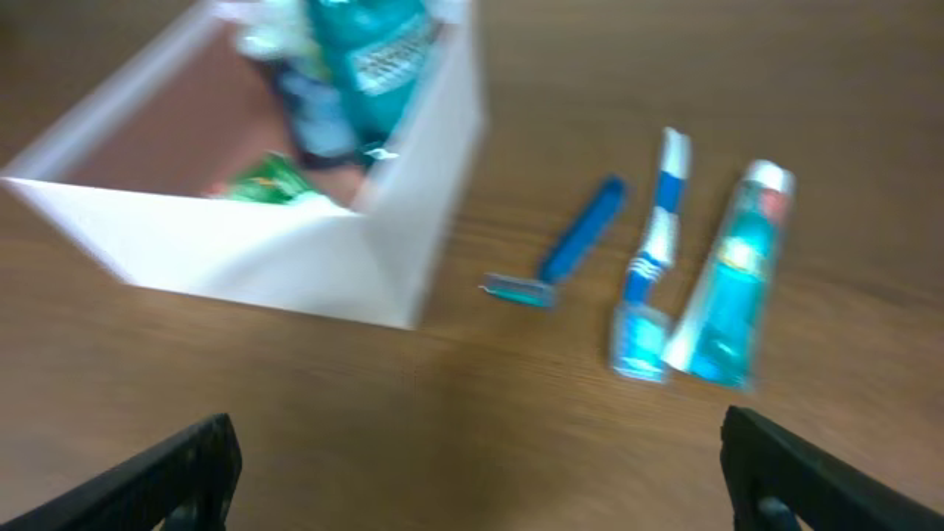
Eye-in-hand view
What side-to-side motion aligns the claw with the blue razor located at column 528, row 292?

right by 1.3in

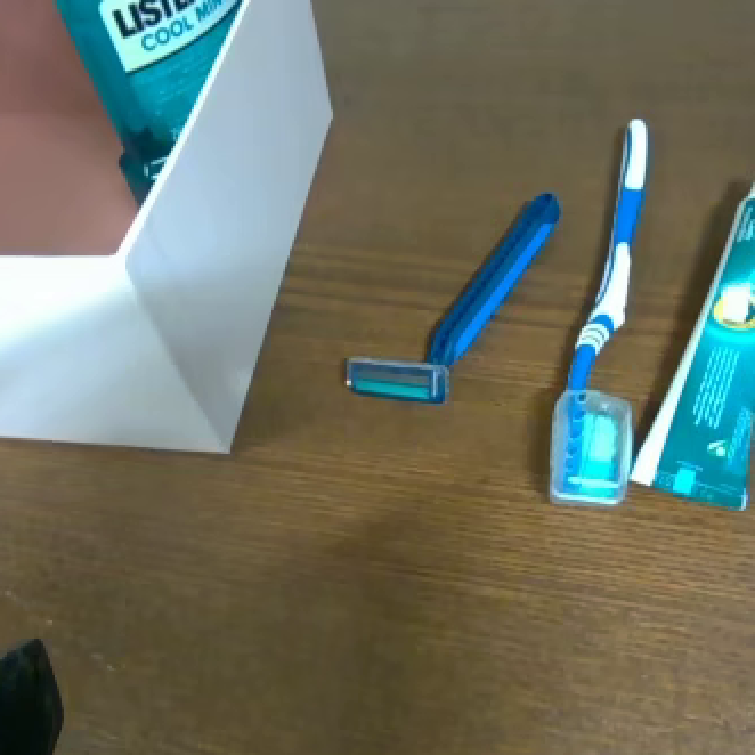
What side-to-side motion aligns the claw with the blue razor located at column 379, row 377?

left by 0.5in

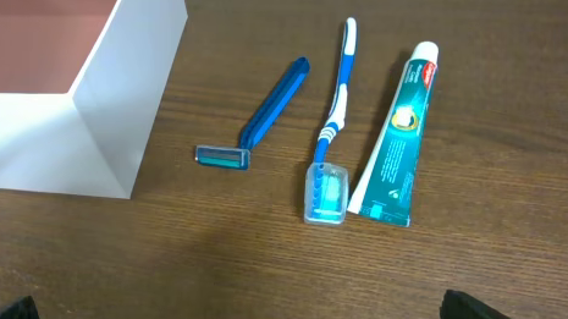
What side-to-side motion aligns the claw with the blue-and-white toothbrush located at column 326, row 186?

right by 2.2in

